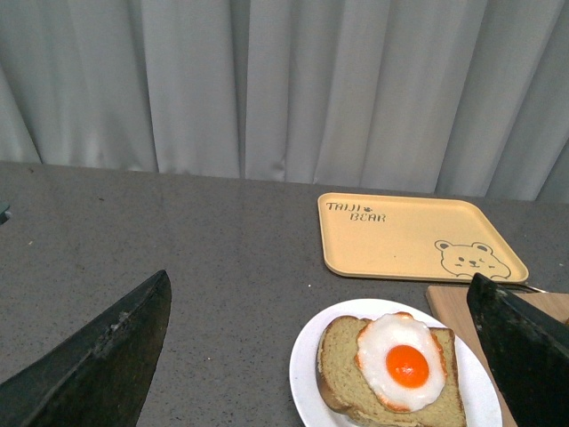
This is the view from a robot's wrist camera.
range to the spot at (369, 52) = 589 mm
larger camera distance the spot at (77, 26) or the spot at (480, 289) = the spot at (77, 26)
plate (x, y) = (304, 370)
